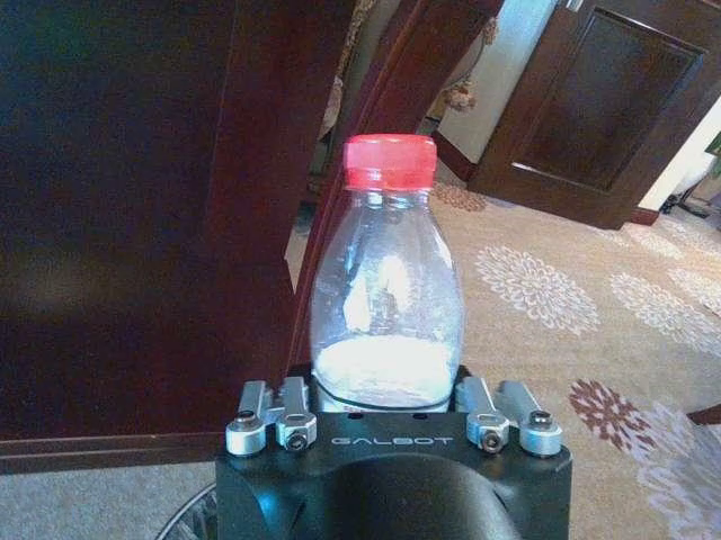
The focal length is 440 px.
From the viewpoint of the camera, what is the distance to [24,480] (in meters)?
0.571

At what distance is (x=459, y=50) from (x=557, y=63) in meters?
1.620

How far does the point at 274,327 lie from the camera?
2.707ft

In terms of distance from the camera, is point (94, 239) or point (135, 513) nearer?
point (135, 513)

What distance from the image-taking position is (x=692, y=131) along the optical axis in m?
1.945

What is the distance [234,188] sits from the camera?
0.836 meters

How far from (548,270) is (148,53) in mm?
1415

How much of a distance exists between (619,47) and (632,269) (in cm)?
89.2

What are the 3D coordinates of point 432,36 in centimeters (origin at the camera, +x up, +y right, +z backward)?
(20.5, 6.6, -38.0)

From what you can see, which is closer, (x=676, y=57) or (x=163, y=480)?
(x=163, y=480)

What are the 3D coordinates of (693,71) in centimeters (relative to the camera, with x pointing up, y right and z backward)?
(81.2, 135.7, -176.1)

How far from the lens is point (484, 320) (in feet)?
3.968

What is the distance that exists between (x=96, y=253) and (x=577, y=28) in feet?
5.872

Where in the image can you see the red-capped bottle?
(388,281)

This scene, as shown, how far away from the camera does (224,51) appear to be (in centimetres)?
69.1

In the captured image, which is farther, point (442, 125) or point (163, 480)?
point (442, 125)

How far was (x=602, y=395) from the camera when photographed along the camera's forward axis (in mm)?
1101

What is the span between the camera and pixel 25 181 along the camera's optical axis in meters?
0.677
